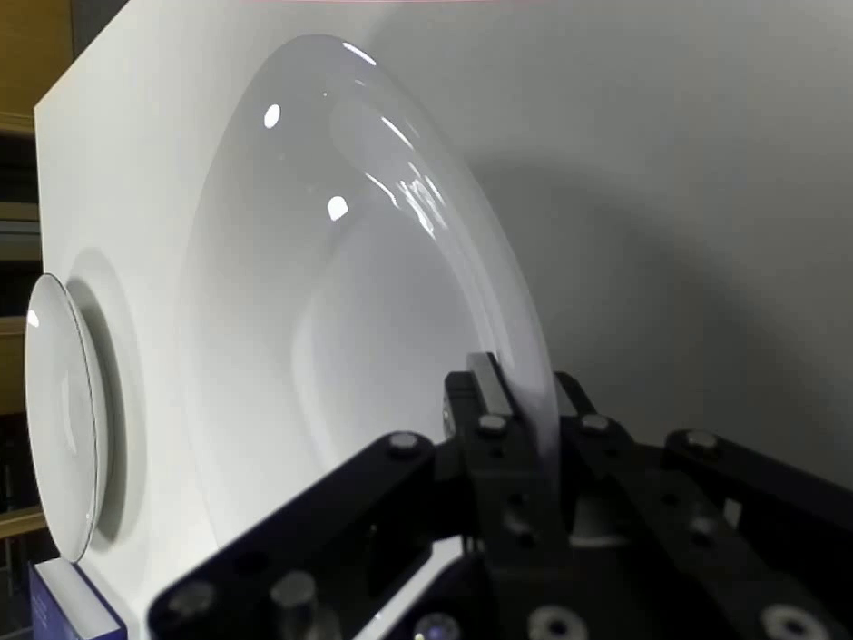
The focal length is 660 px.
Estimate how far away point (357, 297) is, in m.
0.245
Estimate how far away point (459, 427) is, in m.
0.133
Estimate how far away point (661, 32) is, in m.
0.161
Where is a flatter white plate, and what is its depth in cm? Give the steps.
Pixel: (61, 366)
Edge pixels: (54, 276), (79, 558)
Apparent size = √((79 - 54)² + (558 - 276)²) = 283 px
Actual size ≈ 22.3 cm
Distance from the camera = focal length × actual size / apparent size = 660 × 22.3 / 283 = 52.0 cm
